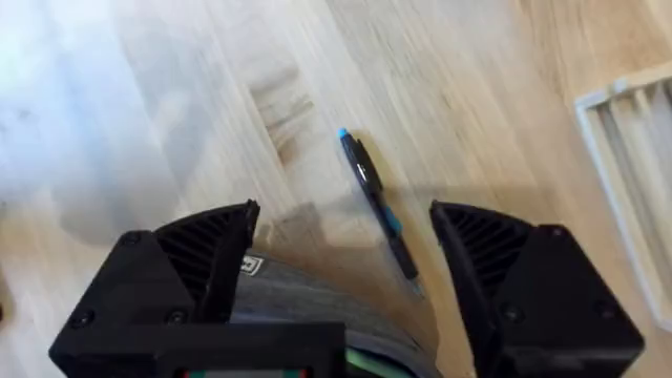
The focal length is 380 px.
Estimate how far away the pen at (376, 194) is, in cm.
30.4
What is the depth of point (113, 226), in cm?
34.1
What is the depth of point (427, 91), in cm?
32.0
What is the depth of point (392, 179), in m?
0.318
